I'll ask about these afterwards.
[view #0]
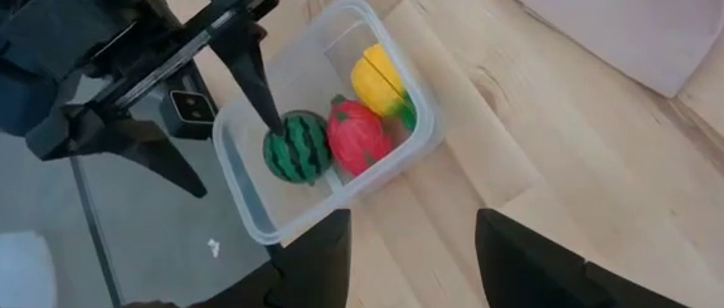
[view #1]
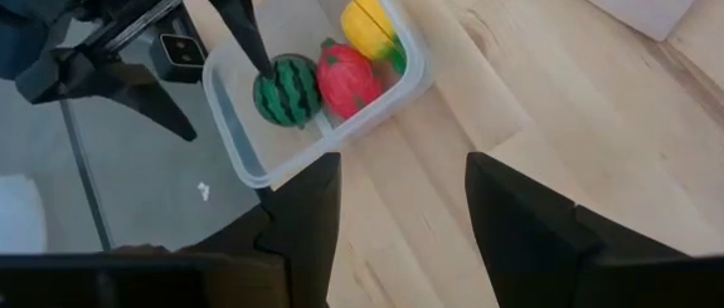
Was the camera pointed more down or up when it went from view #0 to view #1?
down
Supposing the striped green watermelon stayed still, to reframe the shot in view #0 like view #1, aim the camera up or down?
down
